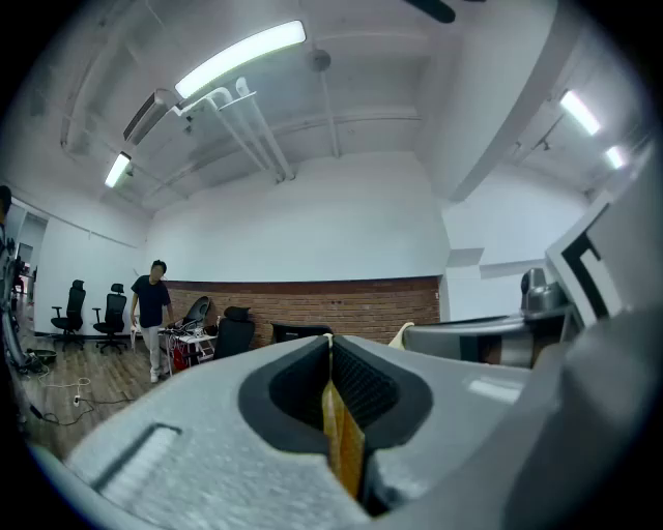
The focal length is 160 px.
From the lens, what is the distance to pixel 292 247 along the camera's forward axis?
5.644 ft

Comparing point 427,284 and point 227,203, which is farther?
point 227,203

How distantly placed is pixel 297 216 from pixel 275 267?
0.652m

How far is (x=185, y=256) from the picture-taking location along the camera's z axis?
2.011m

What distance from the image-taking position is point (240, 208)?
6.518 feet

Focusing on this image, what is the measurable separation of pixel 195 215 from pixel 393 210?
3123mm

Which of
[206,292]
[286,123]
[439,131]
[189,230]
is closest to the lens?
[439,131]

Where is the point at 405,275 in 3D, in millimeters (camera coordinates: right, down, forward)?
(740, 141, 1467)

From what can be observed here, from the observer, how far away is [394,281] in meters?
1.595

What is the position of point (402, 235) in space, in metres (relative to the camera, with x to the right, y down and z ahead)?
(0.752, -0.278, 1.557)

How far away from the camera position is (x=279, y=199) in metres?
1.903

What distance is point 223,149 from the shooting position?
1697mm

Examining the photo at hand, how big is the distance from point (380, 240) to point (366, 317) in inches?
32.18

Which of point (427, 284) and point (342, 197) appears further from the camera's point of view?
point (342, 197)

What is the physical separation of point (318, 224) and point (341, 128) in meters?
1.215

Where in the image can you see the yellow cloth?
(343, 447)

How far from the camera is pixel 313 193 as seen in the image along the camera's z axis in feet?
6.038

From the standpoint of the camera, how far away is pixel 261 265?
1.735 m
